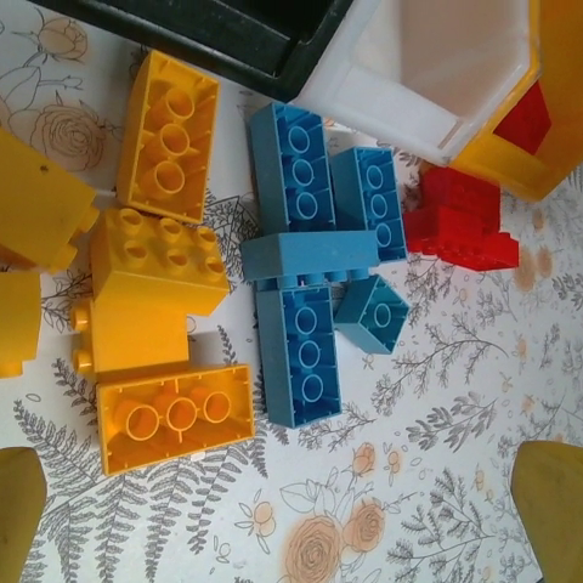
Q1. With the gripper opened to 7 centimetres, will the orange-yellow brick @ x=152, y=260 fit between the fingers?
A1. yes

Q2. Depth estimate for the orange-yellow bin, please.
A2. The orange-yellow bin sits about 34 centimetres away.

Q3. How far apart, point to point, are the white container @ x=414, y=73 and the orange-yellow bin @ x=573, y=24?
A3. roughly 13 centimetres

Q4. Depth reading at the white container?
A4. Depth: 31 centimetres.

